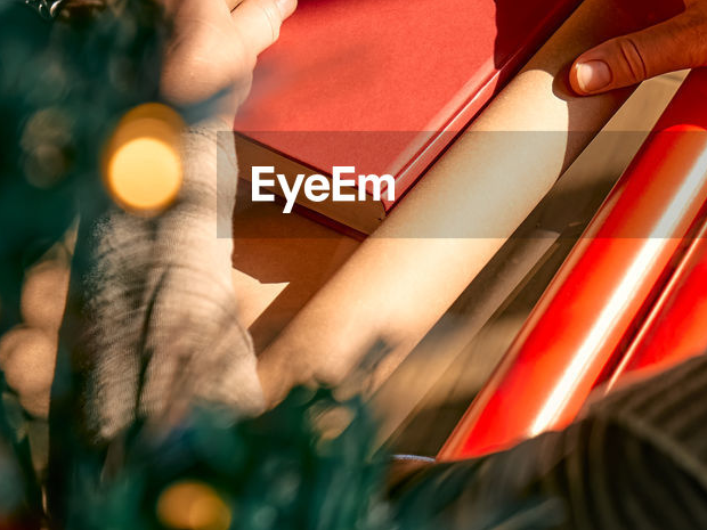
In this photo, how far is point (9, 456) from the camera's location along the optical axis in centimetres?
31

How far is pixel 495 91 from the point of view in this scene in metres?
0.80

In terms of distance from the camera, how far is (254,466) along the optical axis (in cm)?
31

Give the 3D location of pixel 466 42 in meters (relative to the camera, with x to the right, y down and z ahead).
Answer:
(0.08, -0.16, 0.79)

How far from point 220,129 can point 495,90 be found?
0.69 feet

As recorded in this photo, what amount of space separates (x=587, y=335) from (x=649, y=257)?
81 mm

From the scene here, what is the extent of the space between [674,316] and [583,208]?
13.3 inches

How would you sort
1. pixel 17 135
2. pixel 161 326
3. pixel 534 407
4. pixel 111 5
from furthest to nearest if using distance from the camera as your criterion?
pixel 534 407 → pixel 161 326 → pixel 111 5 → pixel 17 135

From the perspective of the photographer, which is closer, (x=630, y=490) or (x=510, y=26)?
(x=630, y=490)

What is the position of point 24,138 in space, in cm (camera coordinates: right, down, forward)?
(-9, -3, 30)

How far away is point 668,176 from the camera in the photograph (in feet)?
2.50

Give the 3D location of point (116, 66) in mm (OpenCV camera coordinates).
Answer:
(-72, -60, 332)

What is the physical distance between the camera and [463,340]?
961 mm

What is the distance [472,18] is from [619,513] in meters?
0.44

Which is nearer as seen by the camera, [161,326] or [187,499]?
[187,499]

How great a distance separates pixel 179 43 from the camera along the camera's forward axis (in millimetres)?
367

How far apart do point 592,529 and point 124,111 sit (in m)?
0.28

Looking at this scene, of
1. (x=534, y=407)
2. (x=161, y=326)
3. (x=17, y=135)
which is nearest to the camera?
(x=17, y=135)

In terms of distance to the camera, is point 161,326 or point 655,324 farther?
point 655,324

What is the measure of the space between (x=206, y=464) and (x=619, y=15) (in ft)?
2.04

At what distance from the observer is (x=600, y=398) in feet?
1.76

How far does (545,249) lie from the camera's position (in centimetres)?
107

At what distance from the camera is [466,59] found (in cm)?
78
